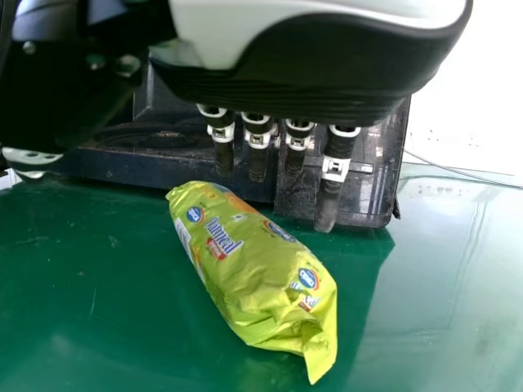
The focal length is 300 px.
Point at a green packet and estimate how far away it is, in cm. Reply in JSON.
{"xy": [273, 291], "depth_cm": 10.7}
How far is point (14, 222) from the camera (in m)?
0.21
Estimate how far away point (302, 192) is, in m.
0.23
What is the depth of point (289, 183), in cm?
23.6
